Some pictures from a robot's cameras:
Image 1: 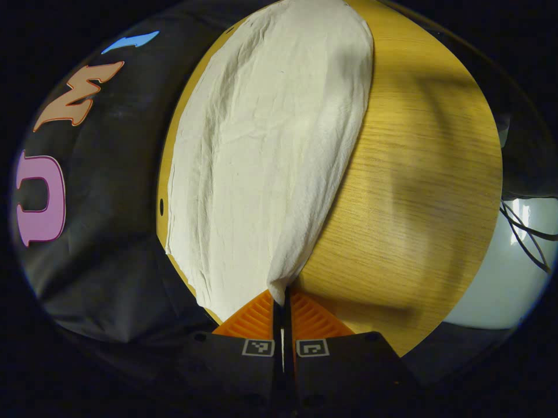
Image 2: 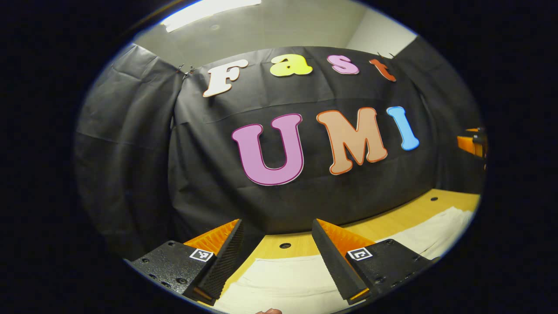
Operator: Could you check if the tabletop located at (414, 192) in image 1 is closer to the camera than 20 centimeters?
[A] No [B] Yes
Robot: B
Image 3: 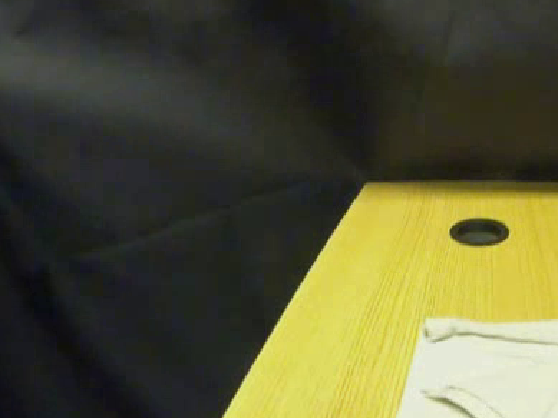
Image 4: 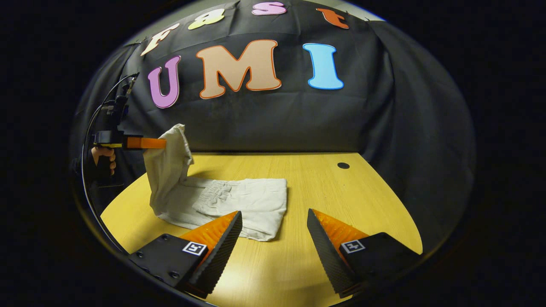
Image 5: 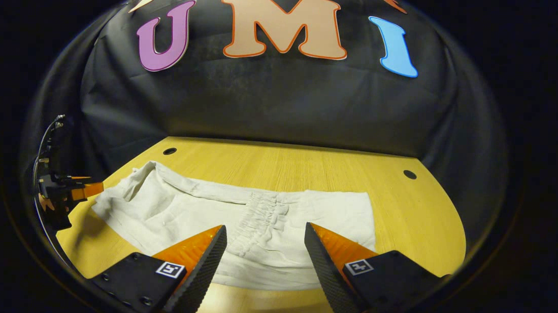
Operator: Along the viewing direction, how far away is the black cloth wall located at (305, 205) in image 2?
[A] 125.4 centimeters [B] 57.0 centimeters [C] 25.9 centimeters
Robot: B
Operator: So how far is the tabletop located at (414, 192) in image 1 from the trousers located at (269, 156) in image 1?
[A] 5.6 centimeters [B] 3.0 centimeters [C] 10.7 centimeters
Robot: C
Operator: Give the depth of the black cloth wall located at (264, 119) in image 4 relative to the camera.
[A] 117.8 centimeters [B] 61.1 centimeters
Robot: B
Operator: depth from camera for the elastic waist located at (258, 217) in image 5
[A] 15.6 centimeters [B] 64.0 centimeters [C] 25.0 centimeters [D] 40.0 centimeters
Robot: C
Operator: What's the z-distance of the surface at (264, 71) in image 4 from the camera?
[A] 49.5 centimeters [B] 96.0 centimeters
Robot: A
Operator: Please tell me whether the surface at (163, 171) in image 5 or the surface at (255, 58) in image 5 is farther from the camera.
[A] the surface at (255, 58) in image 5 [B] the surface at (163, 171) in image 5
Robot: A
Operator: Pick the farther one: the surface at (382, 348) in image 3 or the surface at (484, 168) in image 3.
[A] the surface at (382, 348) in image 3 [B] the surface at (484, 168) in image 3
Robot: B
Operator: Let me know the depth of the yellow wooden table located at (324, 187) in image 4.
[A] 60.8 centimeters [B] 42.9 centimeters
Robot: B
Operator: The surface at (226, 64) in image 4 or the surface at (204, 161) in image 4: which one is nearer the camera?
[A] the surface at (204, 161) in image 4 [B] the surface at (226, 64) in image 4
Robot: B
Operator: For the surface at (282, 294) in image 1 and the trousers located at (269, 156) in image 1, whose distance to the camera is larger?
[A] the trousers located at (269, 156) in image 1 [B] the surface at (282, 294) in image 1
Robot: A
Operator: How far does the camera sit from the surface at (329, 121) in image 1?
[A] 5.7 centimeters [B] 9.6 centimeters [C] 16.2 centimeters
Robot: B
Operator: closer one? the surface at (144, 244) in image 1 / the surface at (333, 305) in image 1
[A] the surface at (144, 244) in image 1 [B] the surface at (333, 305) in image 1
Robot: B
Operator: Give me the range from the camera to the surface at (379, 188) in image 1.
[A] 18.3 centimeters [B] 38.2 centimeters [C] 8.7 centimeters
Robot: C
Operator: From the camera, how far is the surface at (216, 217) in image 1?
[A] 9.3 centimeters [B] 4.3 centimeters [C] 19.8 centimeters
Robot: C
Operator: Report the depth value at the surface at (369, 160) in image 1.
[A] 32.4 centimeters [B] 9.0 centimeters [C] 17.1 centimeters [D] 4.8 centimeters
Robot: B
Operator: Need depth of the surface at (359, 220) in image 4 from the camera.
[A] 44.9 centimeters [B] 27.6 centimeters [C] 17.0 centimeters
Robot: B
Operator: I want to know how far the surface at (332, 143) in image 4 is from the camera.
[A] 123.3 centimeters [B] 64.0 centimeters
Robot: B
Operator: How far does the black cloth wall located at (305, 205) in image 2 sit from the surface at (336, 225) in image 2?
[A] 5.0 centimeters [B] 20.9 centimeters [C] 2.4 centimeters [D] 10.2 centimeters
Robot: B
